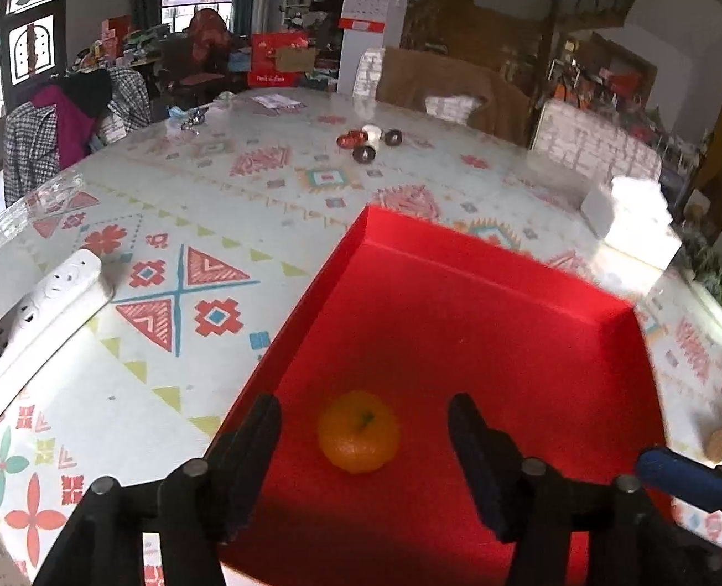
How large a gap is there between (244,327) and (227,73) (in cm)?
357.5

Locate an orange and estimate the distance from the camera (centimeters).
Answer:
(359, 432), 12.3 centimeters

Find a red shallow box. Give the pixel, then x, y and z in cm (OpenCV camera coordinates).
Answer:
(478, 292), at (8.5, -0.1, 23.8)

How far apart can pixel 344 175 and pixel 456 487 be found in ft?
1.050

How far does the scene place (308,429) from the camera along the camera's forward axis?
0.497 ft

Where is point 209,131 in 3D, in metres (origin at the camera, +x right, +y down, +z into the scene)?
(-0.234, -0.253, 0.448)

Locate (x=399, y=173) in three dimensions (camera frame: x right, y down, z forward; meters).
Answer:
(0.045, -0.141, 0.382)

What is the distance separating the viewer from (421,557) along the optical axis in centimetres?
11.2

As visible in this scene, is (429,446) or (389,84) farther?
(389,84)

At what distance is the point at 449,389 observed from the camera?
17.8cm

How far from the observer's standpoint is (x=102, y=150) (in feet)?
1.326

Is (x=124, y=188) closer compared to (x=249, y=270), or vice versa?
(x=249, y=270)

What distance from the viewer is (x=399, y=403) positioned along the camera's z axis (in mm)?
168

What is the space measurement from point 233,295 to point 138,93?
0.939 meters

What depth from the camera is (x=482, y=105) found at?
0.737m

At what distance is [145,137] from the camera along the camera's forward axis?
0.435m

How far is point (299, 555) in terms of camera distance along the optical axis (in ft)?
0.353

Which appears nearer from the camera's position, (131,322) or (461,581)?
(461,581)

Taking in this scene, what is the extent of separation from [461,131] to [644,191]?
1.177 ft

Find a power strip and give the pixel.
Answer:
[52,297]
